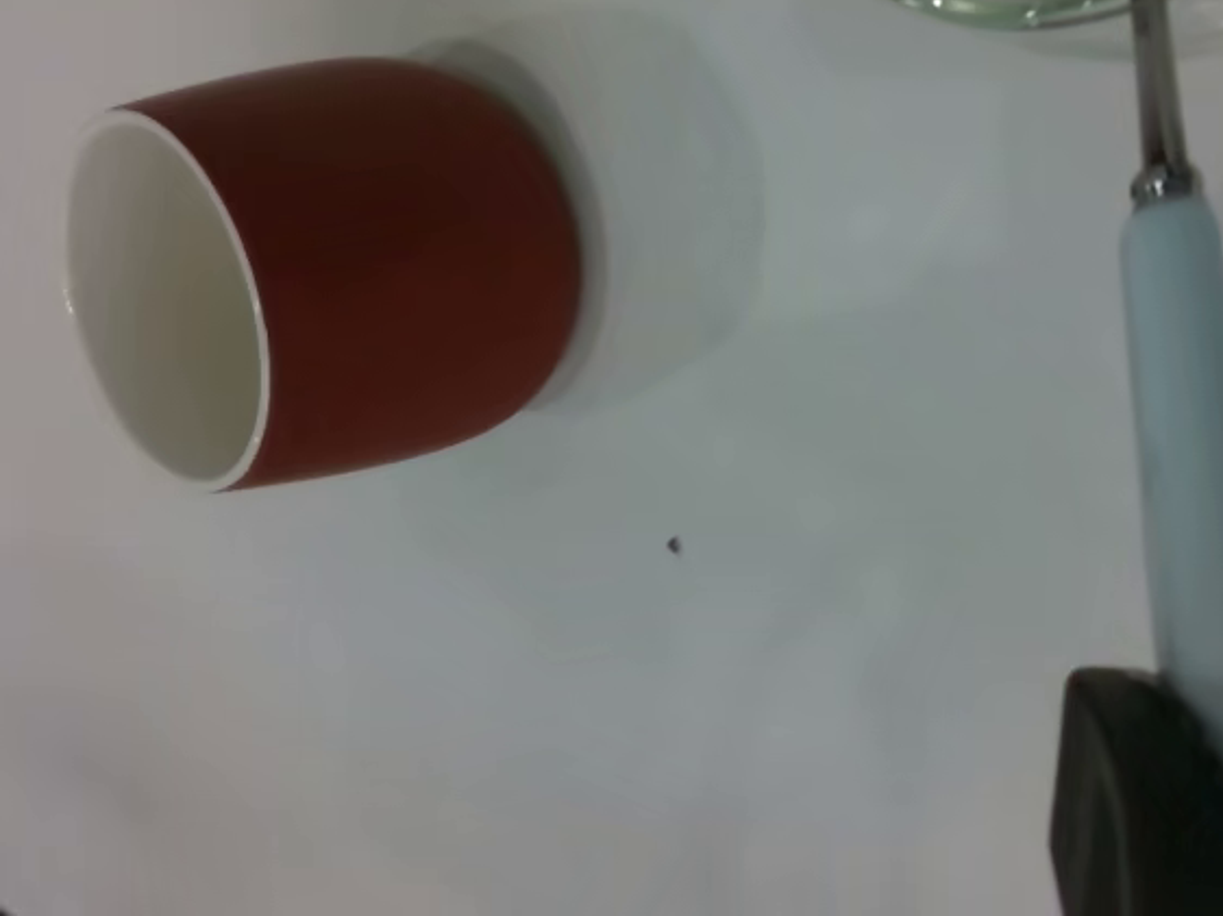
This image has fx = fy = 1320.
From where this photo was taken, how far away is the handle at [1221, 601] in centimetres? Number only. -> 11.6
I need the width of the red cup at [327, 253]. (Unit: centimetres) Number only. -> 11.4
